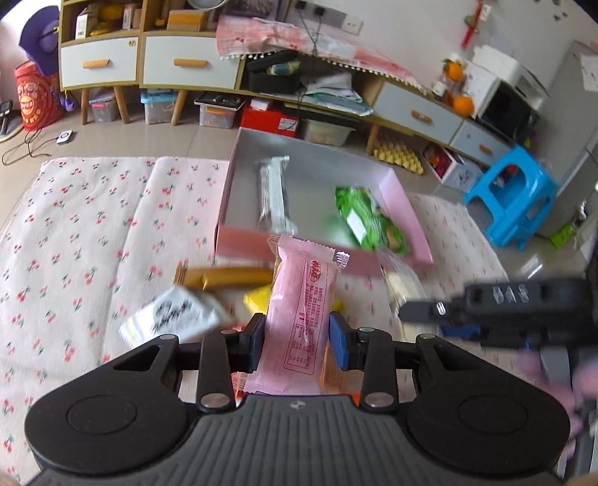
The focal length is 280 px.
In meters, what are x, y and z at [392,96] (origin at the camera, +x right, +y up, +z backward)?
(0.389, 0.639, -0.948)

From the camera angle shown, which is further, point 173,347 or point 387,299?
point 387,299

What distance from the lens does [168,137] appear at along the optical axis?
0.924 meters

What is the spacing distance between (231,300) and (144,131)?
101.5 cm

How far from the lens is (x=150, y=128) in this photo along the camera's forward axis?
935 mm

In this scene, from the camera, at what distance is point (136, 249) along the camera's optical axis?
0.826ft

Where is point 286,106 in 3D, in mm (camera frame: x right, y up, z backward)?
(-39, 567, -962)

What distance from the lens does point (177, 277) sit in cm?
23.5

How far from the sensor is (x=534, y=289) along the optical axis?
0.099 meters

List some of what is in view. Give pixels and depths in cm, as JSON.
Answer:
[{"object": "gold stick packet", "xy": [228, 279], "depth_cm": 24.1}, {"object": "white packet", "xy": [176, 316], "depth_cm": 21.0}, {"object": "pink snack packet", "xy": [299, 318], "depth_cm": 14.1}]

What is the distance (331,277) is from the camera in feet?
0.503

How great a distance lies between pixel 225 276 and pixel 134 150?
88.6 centimetres

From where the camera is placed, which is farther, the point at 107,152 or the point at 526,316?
the point at 107,152

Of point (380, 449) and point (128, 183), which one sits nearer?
point (380, 449)

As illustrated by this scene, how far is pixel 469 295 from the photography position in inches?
4.90

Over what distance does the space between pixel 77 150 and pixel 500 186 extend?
212.1 centimetres

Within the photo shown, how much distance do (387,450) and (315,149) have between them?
40.1 cm

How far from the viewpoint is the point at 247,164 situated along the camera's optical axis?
1.238ft
